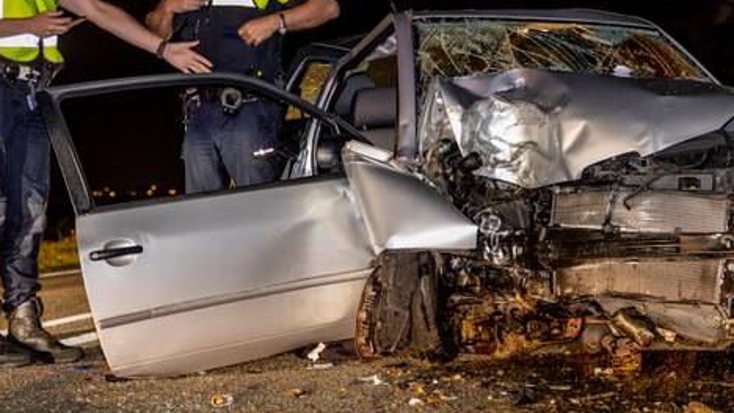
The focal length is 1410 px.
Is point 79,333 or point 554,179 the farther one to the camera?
point 79,333

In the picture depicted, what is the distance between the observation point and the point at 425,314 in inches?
213

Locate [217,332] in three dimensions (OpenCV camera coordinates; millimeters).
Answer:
(-549, 461, 5228)

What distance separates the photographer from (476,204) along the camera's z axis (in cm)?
544

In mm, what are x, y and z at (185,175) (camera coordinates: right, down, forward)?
(-822, -143, 6458)

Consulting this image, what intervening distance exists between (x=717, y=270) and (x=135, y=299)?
2117 millimetres

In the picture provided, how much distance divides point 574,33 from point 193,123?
188 cm

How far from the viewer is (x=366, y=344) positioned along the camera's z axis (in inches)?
214

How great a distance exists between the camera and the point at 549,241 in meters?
5.27

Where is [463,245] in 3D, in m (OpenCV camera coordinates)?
(0.35, 0.14, 5.15)

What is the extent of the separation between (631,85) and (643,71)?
1004mm

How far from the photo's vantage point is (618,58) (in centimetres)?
669

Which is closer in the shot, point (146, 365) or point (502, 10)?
point (146, 365)

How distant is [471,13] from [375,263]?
1.67 meters

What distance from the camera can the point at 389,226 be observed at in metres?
5.28

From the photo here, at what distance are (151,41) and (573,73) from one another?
6.42ft

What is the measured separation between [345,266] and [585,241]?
2.99 feet

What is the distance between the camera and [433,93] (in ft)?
18.5

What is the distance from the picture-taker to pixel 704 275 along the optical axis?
5.13 metres

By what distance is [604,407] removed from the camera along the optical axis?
4.98 m
